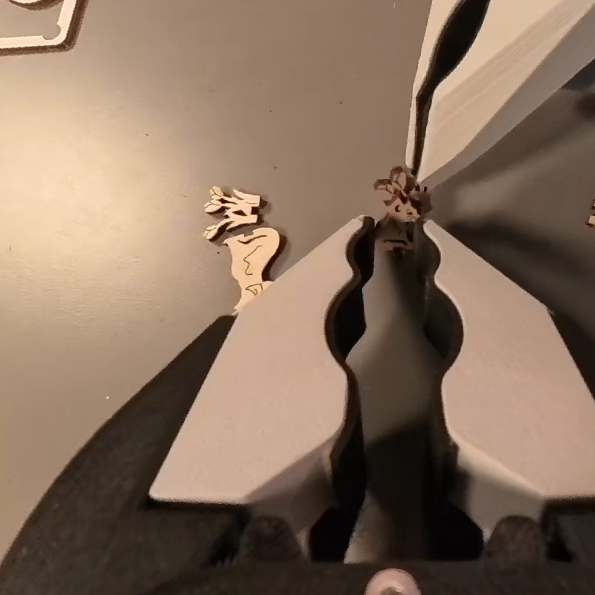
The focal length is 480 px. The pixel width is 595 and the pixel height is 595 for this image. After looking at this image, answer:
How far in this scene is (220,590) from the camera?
0.181ft

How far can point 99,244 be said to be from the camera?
0.189 m

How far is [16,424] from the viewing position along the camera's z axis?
7.03 inches

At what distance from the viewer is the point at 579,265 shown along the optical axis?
0.132 meters

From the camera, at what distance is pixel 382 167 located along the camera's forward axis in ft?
0.531

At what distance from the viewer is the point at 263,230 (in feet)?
0.546

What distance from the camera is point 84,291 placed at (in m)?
0.185

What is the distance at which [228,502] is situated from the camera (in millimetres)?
68

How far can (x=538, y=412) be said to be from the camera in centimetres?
7.0

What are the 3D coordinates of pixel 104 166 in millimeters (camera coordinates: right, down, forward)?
(-69, -50, 198)

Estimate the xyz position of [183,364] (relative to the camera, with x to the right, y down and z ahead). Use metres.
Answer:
(-0.018, 0.011, 0.091)

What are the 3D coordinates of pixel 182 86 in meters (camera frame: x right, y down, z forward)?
(-0.042, -0.083, 0.198)
